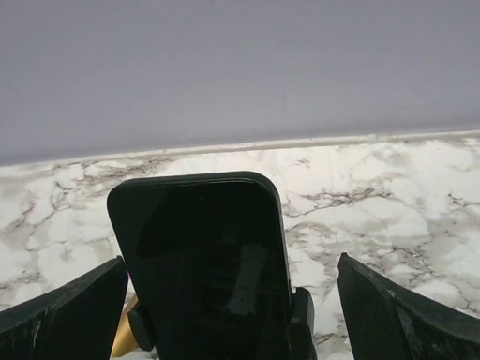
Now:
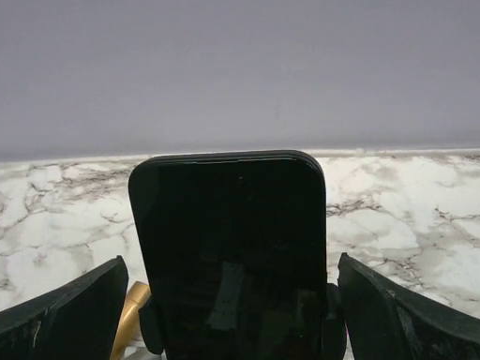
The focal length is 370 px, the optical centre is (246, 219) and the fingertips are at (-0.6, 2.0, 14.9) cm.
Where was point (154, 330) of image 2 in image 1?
[142, 330]
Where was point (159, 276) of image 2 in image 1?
[144, 283]
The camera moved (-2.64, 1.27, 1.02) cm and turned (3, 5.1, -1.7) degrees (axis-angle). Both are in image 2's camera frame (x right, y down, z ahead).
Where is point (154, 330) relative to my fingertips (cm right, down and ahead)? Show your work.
In image 1: (142, 330)
Lens distortion: small
With the camera's turn undone = (142, 330) rotated by (-3, -5.1, 1.7) degrees = (100, 351)
Parallax in x = 100 - 154 = -54 px
Pixels from centre = 100 - 246 = -146 px
Depth = (focal length × move right - pixels from centre × move ahead) / parallax = (370 × (-2.64) - (-146) × 1.02) / (-54) = (-976.8 - (-148.92)) / (-54) = -827.88 / (-54) = 15.3 cm
Right of the camera = (x - centre x) × depth / focal length = (154 - 246) × 15.3 / 370 = -3.8 cm
Down from the camera = (y - centre y) × depth / focal length = (330 - 219) × 15.3 / 370 = 4.6 cm
From the fingertips = (right, down, depth) - fingertips = (-3.8, 4.6, 15.3) - (-0.6, 2.0, 14.9) = (-3.2, 2.6, 0.4) cm
Between the fingers? no
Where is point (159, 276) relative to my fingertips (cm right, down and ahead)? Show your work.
In image 1: (144, 283)
Lens distortion: small
With the camera's turn undone = (144, 283) rotated by (-3, -5.1, 1.7) degrees = (104, 302)
Parallax in x = 104 - 159 = -55 px
Pixels from centre = 104 - 246 = -142 px
Depth = (focal length × move right - pixels from centre × move ahead) / parallax = (370 × (-2.64) - (-142) × 1.02) / (-55) = (-976.8 - (-144.84)) / (-55) = -831.96 / (-55) = 15.1 cm
Right of the camera = (x - centre x) × depth / focal length = (159 - 246) × 15.1 / 370 = -3.6 cm
Down from the camera = (y - centre y) × depth / focal length = (276 - 219) × 15.1 / 370 = 2.3 cm
From the fingertips = (right, down, depth) - fingertips = (-3.6, 2.3, 15.1) - (-0.6, 2.0, 14.9) = (-3.0, 0.3, 0.2) cm
Between the fingers? maybe
